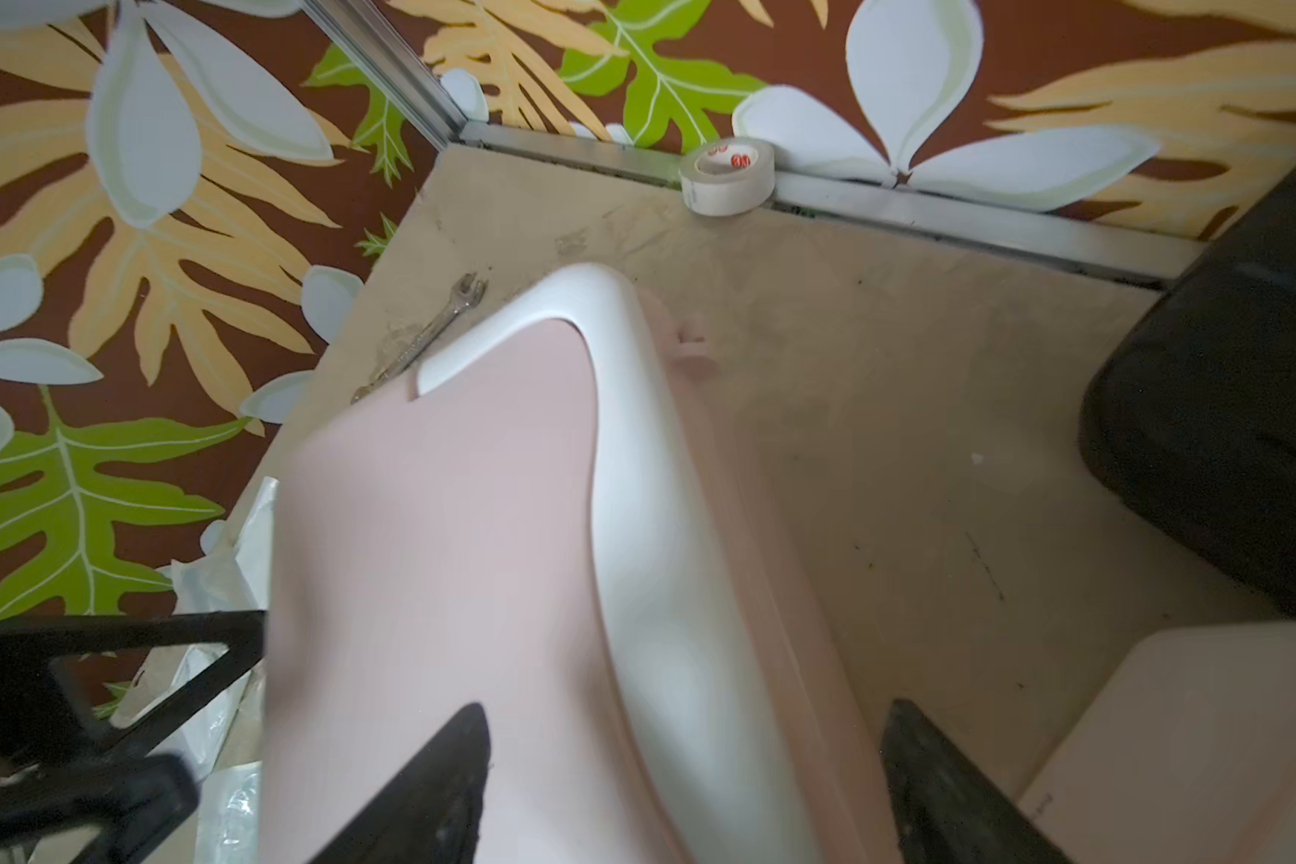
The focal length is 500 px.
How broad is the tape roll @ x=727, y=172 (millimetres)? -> 62 mm
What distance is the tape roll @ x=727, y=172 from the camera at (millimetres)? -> 353 mm
